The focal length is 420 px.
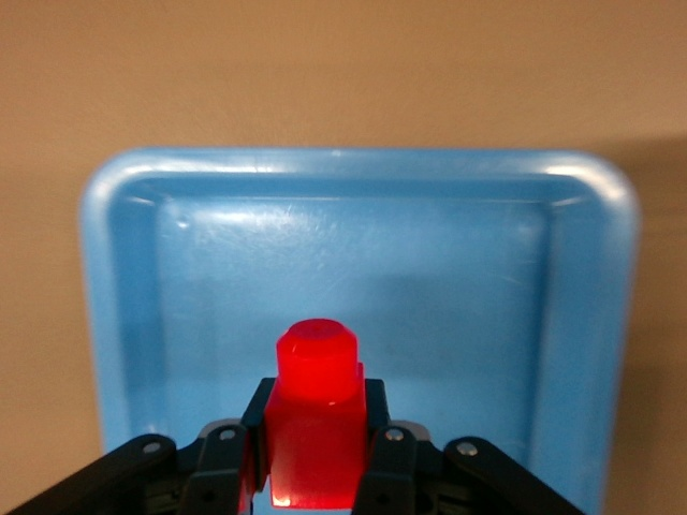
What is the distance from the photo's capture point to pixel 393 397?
241 millimetres

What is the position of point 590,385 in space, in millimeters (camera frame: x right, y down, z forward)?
(123, 63, 209)

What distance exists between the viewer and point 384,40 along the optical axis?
20.7 cm

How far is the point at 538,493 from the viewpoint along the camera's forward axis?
92 millimetres

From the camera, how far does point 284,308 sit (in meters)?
0.232

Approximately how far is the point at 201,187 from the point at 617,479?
294mm

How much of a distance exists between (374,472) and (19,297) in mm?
240

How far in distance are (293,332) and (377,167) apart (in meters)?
0.087

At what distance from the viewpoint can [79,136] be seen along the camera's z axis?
0.218m

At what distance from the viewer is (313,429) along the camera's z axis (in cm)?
12.7

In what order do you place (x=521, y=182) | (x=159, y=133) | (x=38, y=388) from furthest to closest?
(x=38, y=388)
(x=159, y=133)
(x=521, y=182)

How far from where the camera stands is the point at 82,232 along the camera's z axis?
196 mm

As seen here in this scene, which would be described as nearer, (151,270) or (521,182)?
(521,182)

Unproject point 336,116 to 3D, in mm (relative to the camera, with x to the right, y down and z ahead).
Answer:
(-5, -75, 214)

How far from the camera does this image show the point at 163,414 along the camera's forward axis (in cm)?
24.0

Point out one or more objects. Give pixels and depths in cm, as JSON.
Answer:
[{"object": "red block", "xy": [315, 427], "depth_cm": 12.7}]

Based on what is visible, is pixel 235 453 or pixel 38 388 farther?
pixel 38 388

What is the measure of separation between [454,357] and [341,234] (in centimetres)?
9.5
